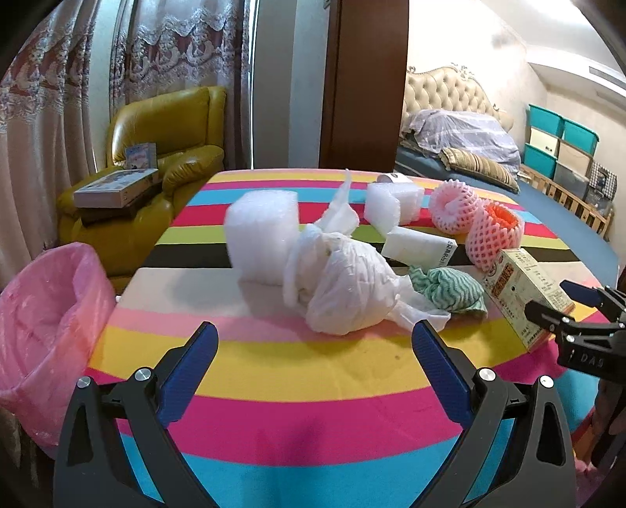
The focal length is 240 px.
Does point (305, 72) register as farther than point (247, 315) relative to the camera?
Yes

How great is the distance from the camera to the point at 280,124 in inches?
53.07

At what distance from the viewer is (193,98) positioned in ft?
3.497

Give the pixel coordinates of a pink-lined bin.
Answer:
[43, 324]

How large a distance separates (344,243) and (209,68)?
5.908 ft

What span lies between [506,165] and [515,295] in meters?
2.142

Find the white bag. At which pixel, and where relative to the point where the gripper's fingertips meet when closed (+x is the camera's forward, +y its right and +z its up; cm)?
(344,285), offset (1.6, 1.8, 1.8)

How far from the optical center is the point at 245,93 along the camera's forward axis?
4.245 feet

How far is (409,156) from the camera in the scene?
153.7cm

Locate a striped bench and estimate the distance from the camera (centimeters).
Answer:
[313,375], 14.6 centimeters

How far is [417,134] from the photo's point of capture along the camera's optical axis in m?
1.490

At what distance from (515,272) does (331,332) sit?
18.5 cm

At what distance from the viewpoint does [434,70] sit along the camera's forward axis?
1.475m

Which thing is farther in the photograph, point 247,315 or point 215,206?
point 215,206

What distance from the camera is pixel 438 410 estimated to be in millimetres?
121

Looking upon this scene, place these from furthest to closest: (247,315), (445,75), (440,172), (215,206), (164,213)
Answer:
(445,75) → (440,172) → (164,213) → (215,206) → (247,315)

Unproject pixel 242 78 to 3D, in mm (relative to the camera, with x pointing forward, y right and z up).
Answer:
(1233, -492, 1204)

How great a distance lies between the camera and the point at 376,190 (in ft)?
0.926

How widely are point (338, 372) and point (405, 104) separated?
7.008 ft

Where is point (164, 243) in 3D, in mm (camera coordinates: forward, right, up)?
(259, -189, 18)
